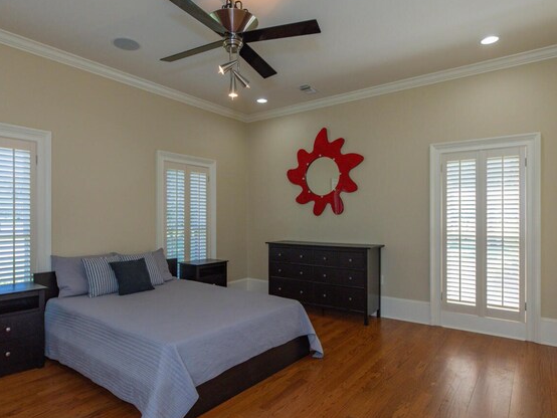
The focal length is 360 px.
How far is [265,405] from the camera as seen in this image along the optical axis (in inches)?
102

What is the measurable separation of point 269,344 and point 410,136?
3.20 metres

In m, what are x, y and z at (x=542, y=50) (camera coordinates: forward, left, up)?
(3.85, -2.70, 1.62)

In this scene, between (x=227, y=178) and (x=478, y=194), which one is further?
(x=227, y=178)

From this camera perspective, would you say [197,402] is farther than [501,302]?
No

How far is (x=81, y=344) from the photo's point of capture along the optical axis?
9.25 feet

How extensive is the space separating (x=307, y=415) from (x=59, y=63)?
13.5 feet

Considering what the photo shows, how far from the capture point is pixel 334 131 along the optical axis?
5.34m

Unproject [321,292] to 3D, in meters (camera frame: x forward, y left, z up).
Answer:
(4.78, -0.56, -1.11)

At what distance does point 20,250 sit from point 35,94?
158cm

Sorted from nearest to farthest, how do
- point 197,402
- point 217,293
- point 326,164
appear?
point 197,402 → point 217,293 → point 326,164

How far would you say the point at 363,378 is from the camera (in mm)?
3039

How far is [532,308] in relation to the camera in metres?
3.88

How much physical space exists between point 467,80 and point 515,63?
0.47 meters

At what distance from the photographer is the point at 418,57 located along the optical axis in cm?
404

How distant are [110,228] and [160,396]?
2.61 m

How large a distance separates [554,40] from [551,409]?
3336mm

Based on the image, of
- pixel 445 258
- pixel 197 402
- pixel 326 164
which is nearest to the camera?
pixel 197 402

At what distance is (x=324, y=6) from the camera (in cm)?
302

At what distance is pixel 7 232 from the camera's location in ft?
11.2

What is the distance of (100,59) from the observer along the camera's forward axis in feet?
13.1

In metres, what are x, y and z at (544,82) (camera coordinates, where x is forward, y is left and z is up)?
(3.91, -2.77, 1.31)

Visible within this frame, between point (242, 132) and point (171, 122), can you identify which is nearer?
point (171, 122)
